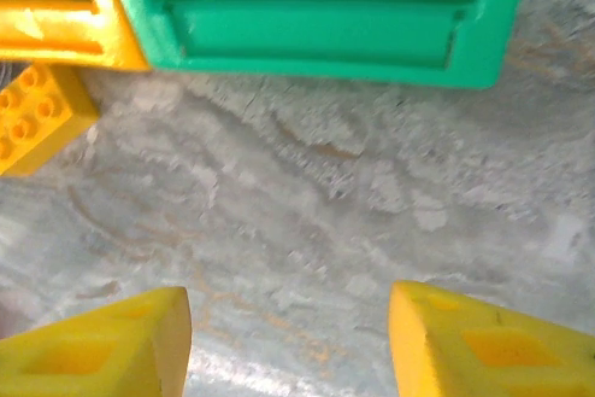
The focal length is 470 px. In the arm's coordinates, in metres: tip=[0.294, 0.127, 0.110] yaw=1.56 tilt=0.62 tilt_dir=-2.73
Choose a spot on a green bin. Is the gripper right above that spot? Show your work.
Green bin: pixel (307, 38)
Going straight down, the gripper lands at: (355, 246)
Offset right in the image ≈ -0.007 m
Offset up in the image ≈ 0.071 m
Image right, in the arm's axes = (cos(yaw), sin(yaw)) = (cos(1.56), sin(1.56)) = (0.011, 1.000)
Image up, in the arm's axes = (-sin(yaw), cos(yaw)) = (-1.000, 0.011)
Move = offset right × image right + offset up × image up = -0.007 × (0.011, 1.000) + 0.071 × (-1.000, 0.011) = (-0.071, -0.006) m
New position = tip + move = (0.294, 0.127) + (-0.071, -0.006) = (0.223, 0.121) m
Length of the move = √((-0.071)² + (-0.006)²) = 0.071 m
Lined up (within 0.02 m)? 0.071 ≥ 0.02, so no
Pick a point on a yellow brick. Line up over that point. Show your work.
Yellow brick: pixel (31, 120)
Going straight down, the gripper lands at: (355, 246)
Offset right in the image ≈ -0.135 m
Offset up in the image ≈ 0.054 m
Image right, in the arm's axes = (cos(yaw), sin(yaw)) = (cos(1.56), sin(1.56)) = (0.011, 1.000)
Image up, in the arm's axes = (-sin(yaw), cos(yaw)) = (-1.000, 0.011)
Move = offset right × image right + offset up × image up = -0.135 × (0.011, 1.000) + 0.054 × (-1.000, 0.011) = (-0.055, -0.134) m
New position = tip + move = (0.294, 0.127) + (-0.055, -0.134) = (0.239, -0.007) m
Length of the move = √((-0.055)² + (-0.134)²) = 0.145 m
Lined up before moving (within 0.02 m)? 0.145 ≥ 0.02, so no
